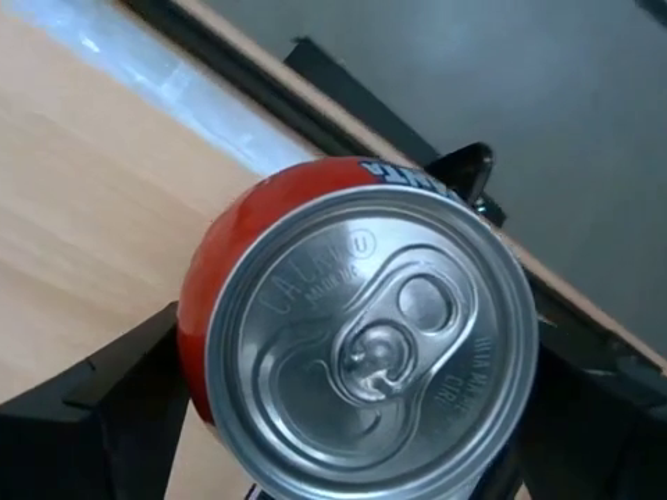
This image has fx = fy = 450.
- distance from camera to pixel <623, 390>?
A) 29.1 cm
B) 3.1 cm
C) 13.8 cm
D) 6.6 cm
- D)
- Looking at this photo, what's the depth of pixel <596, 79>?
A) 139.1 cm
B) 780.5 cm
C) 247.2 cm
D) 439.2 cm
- A)
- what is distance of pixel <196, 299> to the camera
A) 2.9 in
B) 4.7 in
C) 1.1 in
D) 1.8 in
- A)
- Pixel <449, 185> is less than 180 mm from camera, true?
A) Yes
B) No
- B)
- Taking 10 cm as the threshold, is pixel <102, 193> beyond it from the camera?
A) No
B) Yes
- B)
